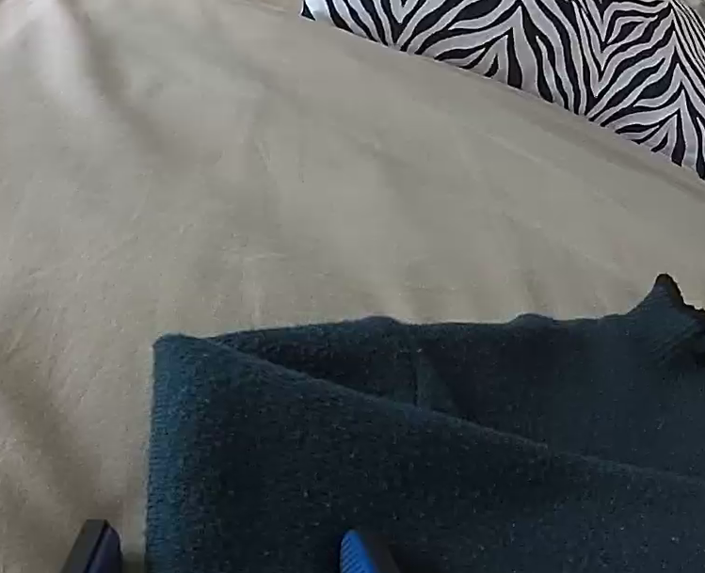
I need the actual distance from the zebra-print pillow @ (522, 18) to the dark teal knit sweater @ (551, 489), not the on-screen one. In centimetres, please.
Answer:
Straight line: 58.3 centimetres.
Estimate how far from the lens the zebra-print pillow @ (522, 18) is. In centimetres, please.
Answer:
57.9 centimetres from the camera.
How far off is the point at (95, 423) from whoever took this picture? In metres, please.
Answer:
Close to 0.126 metres.
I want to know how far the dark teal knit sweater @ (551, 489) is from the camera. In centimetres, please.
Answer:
Its depth is about 13.7 centimetres.
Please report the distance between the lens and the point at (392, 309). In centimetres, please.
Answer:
The camera is 19.9 centimetres from the point at (392, 309).
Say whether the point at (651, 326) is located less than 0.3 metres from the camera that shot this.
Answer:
yes
